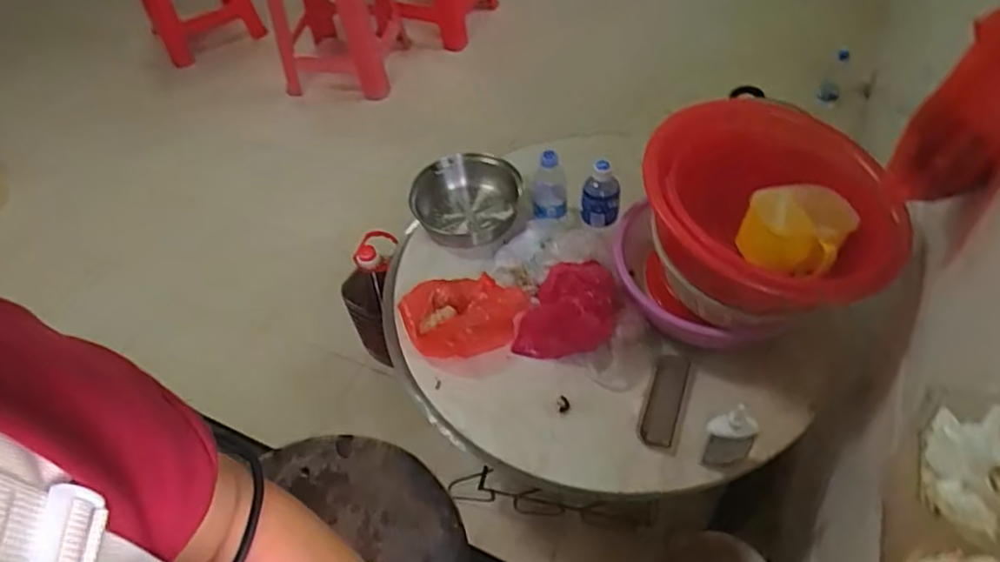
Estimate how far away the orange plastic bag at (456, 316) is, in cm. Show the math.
Opposite edges: (402, 321), (530, 304)
Real span ≈ 21.9 cm
Apparent span = √((530 - 402)² + (321 - 304)²) = 129 px
Focal length ≈ 650 px
Distance from the camera = focal length · real span / apparent span = 650 · 21.9 / 129 = 110.3 cm
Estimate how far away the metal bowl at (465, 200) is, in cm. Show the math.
Opposite edges: (408, 196), (521, 196)
Real span ≈ 22.3 cm
Apparent span = 521 - 408 = 113 px
Distance from the camera = focal length · real span / apparent span = 650 · 22.3 / 113 = 128.3 cm
